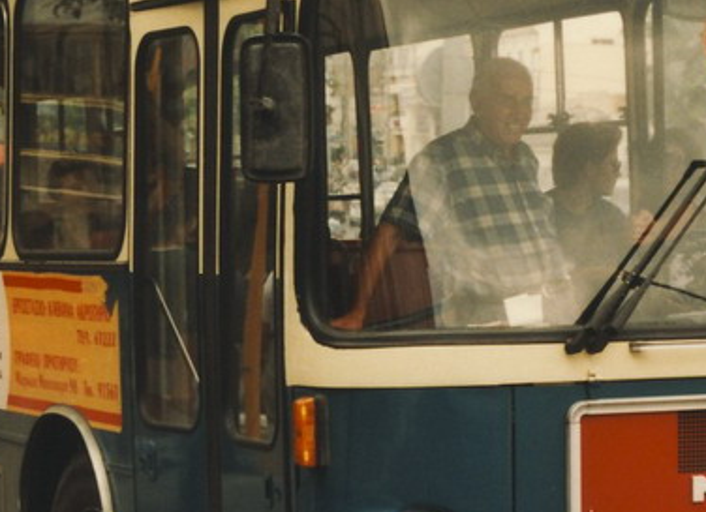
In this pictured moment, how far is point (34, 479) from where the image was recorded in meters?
8.91

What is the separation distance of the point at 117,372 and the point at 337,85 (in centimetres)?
186

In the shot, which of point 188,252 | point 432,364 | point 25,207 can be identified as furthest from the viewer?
point 25,207

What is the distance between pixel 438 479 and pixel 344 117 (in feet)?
3.20

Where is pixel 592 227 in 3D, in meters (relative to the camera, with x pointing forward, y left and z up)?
(6.60, -0.63, 0.07)

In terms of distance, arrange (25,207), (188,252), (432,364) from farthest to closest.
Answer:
(25,207) → (188,252) → (432,364)

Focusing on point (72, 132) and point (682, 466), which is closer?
point (682, 466)

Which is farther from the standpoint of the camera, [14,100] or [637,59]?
[14,100]

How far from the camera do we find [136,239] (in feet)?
26.2

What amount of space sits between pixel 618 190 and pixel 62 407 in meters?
2.71

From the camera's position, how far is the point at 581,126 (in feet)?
21.8

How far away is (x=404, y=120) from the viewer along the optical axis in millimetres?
6586

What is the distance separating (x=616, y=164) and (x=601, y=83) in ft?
0.72

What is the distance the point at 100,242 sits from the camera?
327 inches

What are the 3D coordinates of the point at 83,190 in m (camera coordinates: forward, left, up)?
(8.50, 0.91, 0.22)

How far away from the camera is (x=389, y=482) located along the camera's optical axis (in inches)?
253

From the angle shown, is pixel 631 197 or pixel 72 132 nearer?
pixel 631 197

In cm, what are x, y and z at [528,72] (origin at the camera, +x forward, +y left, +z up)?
(663, -46, 48)

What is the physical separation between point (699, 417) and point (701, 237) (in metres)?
0.48

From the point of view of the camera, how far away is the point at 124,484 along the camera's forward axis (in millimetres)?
8011

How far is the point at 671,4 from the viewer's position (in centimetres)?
671

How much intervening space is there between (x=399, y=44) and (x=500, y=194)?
0.47 metres

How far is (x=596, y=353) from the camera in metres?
6.50
